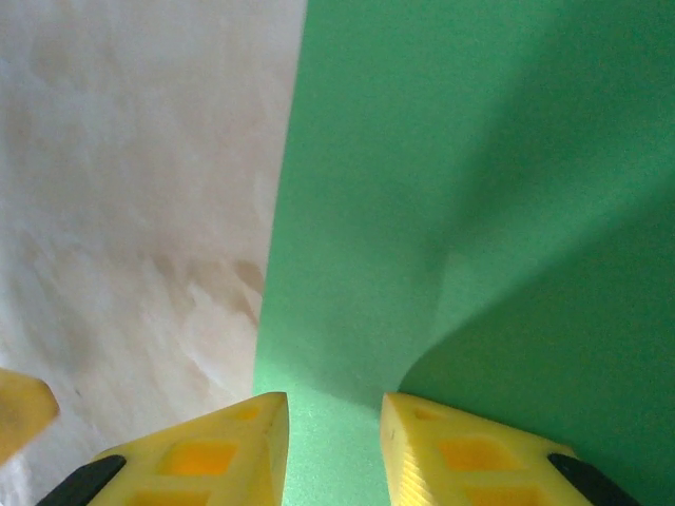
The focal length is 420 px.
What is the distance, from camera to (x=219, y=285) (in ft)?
0.374

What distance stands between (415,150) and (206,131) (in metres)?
0.055

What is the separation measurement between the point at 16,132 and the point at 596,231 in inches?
7.56

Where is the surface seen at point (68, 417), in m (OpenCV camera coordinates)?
(-0.138, 0.082, 0.210)

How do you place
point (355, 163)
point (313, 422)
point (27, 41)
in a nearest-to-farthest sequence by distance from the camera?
point (355, 163)
point (313, 422)
point (27, 41)

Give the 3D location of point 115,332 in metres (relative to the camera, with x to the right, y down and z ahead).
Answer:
(-0.084, 0.028, 0.155)

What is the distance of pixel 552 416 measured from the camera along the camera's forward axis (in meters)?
0.073

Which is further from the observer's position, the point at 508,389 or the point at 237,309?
the point at 237,309

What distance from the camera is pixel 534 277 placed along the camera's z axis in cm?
6.9

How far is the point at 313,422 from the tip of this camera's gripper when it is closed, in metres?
0.017

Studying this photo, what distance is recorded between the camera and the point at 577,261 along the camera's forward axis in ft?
0.212

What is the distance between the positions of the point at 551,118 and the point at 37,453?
32.7 cm

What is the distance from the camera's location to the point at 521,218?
67 millimetres

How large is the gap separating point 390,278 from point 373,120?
0.101 ft

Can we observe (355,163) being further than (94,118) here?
No

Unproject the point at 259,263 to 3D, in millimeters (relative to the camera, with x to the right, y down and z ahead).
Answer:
(-19, 1, 103)

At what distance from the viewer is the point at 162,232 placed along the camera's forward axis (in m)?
0.122

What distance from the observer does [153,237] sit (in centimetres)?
12.5

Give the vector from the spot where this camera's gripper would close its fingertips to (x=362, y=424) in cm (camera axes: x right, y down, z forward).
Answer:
(0.5, 0.4, 0.5)

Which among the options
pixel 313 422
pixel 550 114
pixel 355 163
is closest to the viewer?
pixel 550 114

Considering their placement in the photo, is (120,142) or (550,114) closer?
(550,114)

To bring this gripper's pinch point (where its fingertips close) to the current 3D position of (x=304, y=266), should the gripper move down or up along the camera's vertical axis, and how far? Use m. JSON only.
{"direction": "up", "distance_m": 0.033}

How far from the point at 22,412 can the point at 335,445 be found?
0.122 m

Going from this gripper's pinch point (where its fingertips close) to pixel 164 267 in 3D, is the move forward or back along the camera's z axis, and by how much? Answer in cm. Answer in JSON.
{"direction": "forward", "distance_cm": 3.3}

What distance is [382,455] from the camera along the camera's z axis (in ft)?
0.319

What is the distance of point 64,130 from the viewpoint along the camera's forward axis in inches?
5.40

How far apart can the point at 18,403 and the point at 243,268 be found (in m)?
0.111
